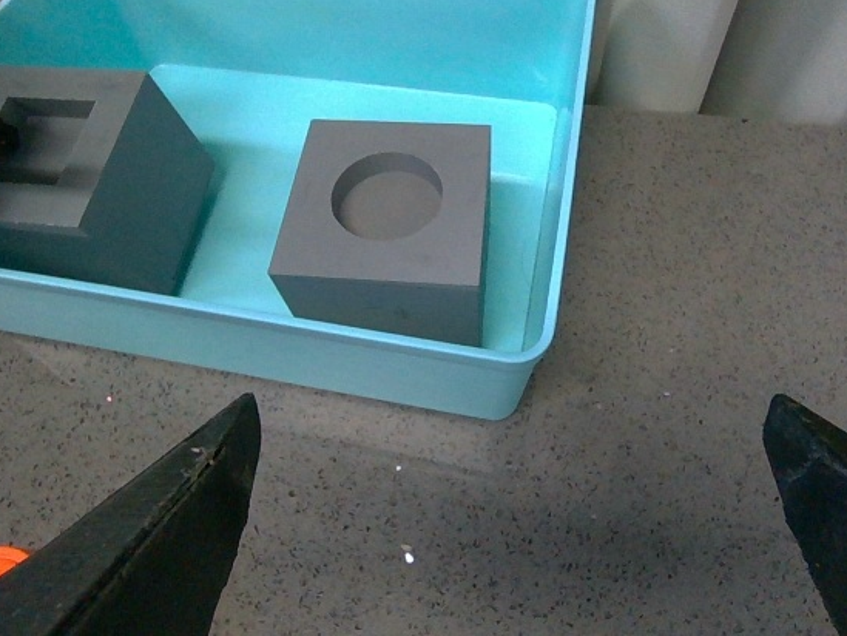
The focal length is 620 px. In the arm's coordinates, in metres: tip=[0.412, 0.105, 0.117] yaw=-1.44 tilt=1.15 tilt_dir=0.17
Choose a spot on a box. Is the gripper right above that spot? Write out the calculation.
Box: pixel (266, 34)
Going straight down, the gripper lands at: (500, 596)
Error right in the image ≈ -0.145 m
Error up in the image ≈ 0.326 m
Image right, in the arm's axes = (cos(yaw), sin(yaw)) = (cos(-1.44), sin(-1.44)) = (0.130, -0.991)
Image up, in the arm's axes = (-sin(yaw), cos(yaw)) = (0.991, 0.130)
Move = error right × image right + error up × image up = -0.145 × (0.130, -0.991) + 0.326 × (0.991, 0.130) = (0.304, 0.186) m
Goal = tip + move = (0.412, 0.105) + (0.304, 0.186) = (0.716, 0.291) m
Distance to move = √(0.304² + 0.186²) = 0.356 m
Lined up (within 0.02 m)? 0.356 ≥ 0.02, so no
